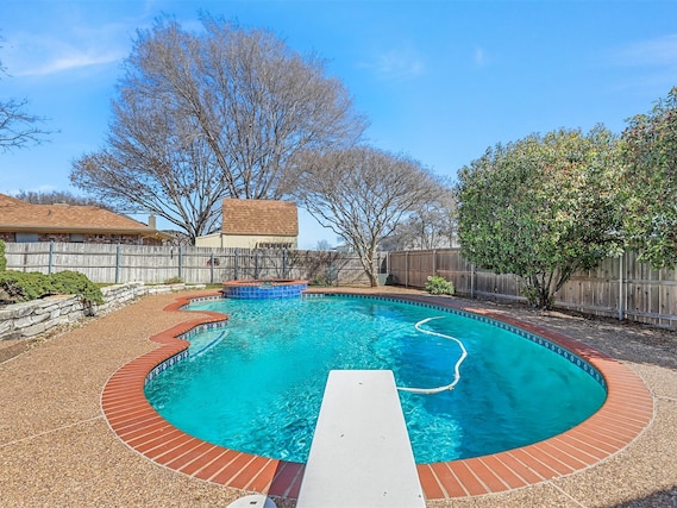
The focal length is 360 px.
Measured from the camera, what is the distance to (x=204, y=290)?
14776 mm

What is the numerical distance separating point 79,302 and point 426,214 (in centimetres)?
1938

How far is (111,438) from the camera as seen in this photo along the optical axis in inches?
108

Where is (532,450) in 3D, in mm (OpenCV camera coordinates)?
(1400, 1412, 2504)

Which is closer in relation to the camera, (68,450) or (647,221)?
(68,450)

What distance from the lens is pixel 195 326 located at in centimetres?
725

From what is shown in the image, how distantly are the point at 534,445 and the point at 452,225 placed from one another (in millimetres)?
25492

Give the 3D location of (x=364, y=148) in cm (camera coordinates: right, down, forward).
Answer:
(123, -487, 1630)

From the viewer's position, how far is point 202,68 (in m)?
22.6

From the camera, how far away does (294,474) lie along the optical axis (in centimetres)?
224

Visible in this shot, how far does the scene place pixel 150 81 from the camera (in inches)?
859

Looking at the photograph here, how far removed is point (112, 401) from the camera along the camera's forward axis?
344 centimetres

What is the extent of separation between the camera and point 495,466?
2.29m

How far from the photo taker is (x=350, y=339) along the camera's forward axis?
708cm

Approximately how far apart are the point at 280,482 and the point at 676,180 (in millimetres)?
7850

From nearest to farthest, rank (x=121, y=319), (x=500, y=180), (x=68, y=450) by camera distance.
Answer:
(x=68, y=450)
(x=121, y=319)
(x=500, y=180)

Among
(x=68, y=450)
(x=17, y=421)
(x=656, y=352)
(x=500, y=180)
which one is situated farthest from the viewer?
(x=500, y=180)

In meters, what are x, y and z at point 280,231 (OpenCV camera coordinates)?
(-3.25, -1.29, 20.27)

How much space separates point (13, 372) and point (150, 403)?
2.05 metres

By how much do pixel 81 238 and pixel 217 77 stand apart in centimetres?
1249

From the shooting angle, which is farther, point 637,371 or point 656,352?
point 656,352

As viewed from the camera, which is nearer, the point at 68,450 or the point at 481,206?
the point at 68,450

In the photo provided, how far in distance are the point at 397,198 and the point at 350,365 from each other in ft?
39.6
